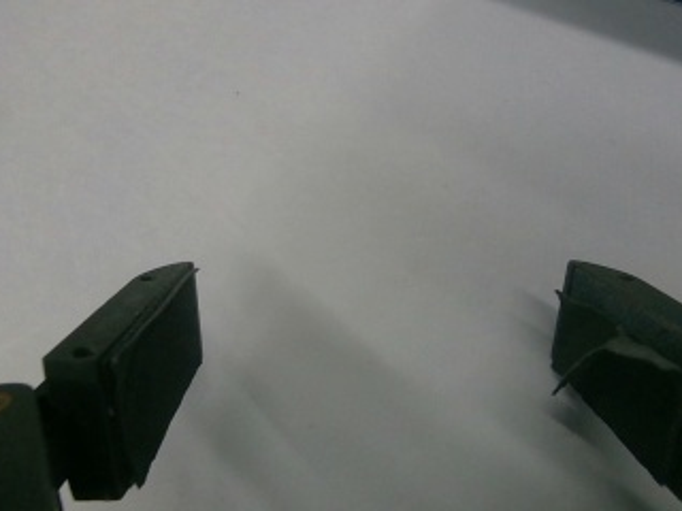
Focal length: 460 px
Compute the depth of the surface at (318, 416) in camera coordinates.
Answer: 10.7 cm
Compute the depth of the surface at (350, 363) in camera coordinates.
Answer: 11.1 cm
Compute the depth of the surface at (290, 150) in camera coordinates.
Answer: 14.3 cm
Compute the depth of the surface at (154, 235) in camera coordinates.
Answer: 13.6 cm
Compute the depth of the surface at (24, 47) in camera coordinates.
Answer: 18.9 cm
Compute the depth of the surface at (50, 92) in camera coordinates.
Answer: 17.3 cm
